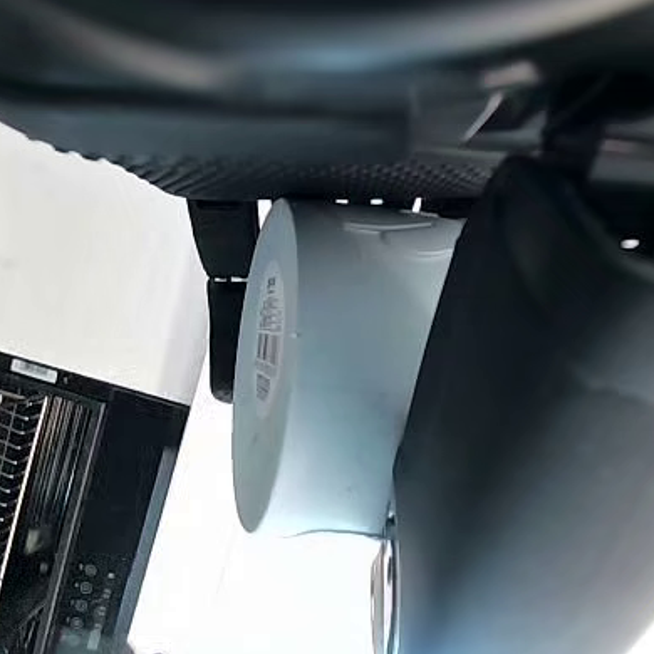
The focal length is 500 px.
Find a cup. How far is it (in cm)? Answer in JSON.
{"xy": [324, 378], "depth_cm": 7.4}
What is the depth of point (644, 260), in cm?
3.9
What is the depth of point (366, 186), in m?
0.089
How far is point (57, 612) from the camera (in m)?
0.673
